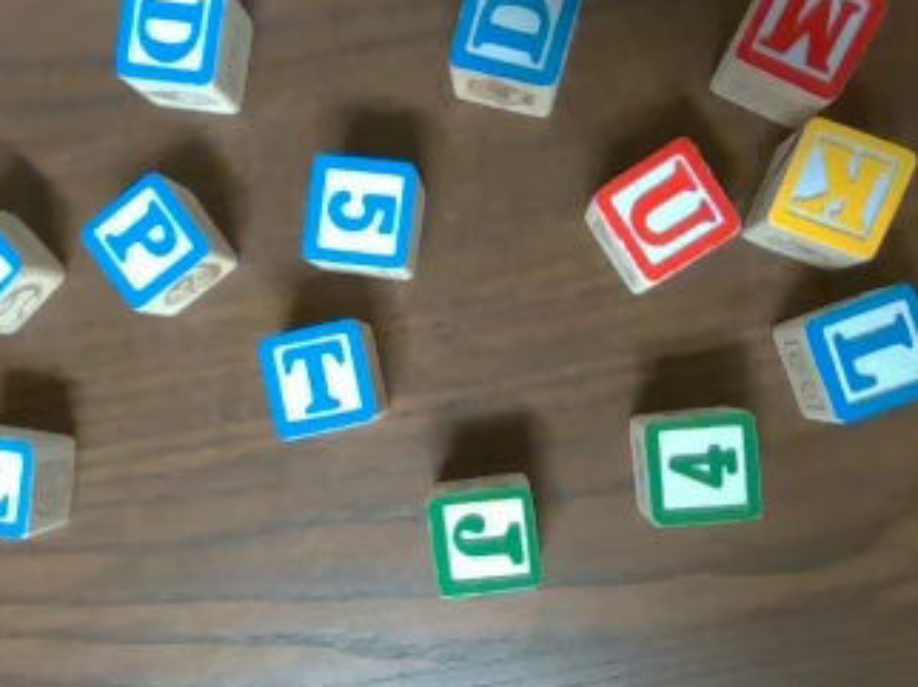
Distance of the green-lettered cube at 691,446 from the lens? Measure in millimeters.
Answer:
256
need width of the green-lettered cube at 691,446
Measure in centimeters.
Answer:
3.4
